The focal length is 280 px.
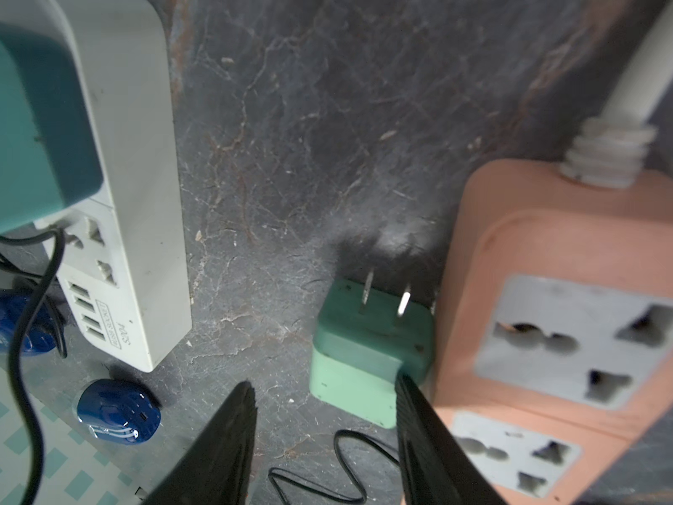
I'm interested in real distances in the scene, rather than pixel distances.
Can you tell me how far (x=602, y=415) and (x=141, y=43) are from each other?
167 mm

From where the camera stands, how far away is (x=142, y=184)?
4.02 inches

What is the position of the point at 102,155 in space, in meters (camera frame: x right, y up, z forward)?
(-0.074, 0.028, 0.084)

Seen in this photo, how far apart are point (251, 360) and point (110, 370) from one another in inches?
7.36

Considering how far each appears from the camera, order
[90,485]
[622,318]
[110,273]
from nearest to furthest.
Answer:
1. [622,318]
2. [110,273]
3. [90,485]

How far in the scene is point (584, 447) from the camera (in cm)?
8.7

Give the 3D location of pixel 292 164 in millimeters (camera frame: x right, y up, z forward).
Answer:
(-16, 30, 101)

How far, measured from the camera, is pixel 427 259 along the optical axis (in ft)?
0.34

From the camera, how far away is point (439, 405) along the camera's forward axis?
0.311ft

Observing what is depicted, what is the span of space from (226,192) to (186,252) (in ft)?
0.15

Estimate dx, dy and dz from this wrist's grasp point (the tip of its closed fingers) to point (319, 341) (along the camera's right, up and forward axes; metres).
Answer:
(-0.002, 0.018, 0.007)

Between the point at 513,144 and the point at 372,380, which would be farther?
the point at 372,380

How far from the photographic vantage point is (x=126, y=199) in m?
0.10

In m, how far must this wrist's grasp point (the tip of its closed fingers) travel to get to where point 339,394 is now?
0.02

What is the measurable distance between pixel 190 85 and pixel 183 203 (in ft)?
0.16

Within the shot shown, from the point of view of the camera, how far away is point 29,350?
0.21 metres

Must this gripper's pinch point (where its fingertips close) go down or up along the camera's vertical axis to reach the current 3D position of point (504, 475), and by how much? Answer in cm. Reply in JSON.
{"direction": "down", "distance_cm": 2.4}

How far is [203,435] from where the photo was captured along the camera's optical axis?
0.233 feet

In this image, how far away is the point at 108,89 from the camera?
7.9cm

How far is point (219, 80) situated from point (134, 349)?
5.14 inches

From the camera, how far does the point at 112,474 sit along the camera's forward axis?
1.725 ft

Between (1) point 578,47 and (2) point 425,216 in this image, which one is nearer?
(1) point 578,47

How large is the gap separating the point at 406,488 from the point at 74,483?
0.69 meters

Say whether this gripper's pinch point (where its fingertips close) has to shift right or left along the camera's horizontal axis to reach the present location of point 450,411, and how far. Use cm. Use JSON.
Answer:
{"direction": "right", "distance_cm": 4.1}

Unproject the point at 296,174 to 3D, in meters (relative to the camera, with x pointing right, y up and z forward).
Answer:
(-0.015, 0.027, 0.103)

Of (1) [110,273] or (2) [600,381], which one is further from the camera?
(1) [110,273]

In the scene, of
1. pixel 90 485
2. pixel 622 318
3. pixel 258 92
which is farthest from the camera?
pixel 90 485
